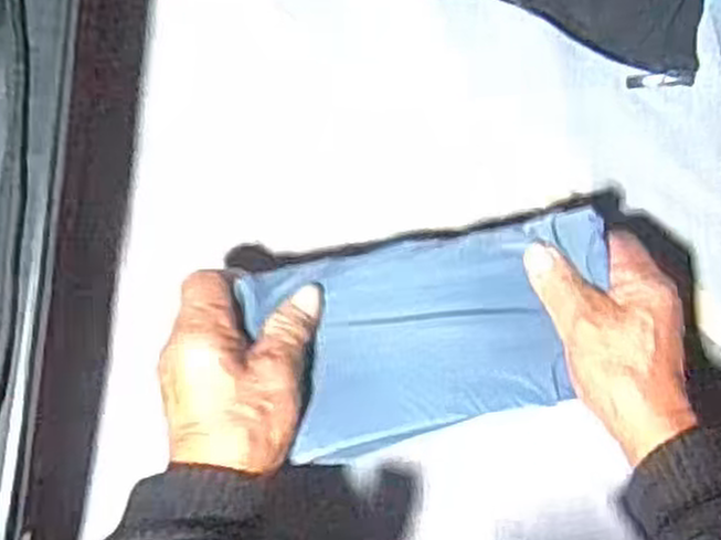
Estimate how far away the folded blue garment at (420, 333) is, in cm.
49.4
